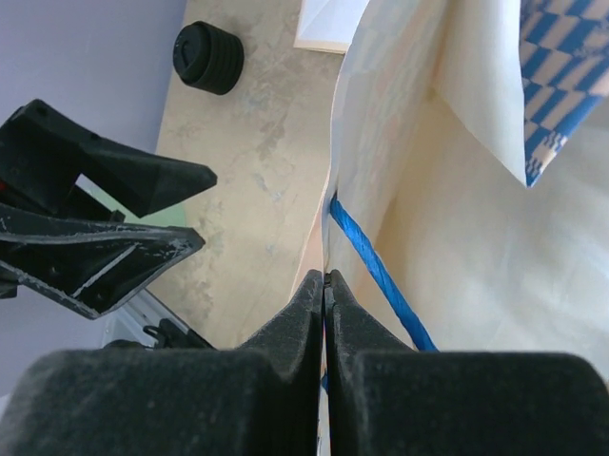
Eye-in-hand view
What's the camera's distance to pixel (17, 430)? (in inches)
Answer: 1.2
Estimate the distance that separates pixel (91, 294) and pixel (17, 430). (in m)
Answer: 0.243
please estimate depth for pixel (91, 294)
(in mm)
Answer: 250
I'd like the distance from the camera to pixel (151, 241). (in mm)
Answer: 234
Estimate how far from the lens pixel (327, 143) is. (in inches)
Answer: 19.3
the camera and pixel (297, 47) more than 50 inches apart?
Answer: No
